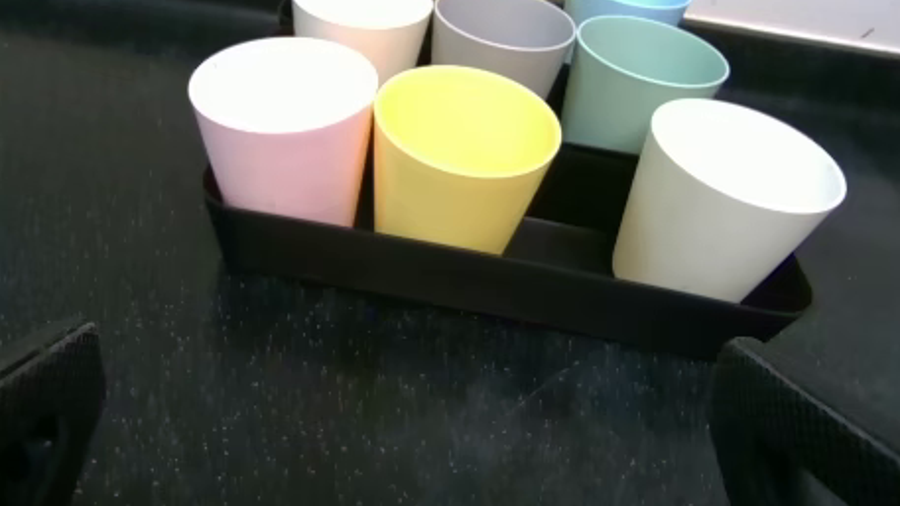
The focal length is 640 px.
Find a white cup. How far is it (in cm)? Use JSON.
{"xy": [725, 195], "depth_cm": 23.0}
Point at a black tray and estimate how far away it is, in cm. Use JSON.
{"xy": [505, 274], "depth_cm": 26.3}
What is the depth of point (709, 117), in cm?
28.0
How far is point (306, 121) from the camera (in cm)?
29.6
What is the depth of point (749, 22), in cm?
47.4
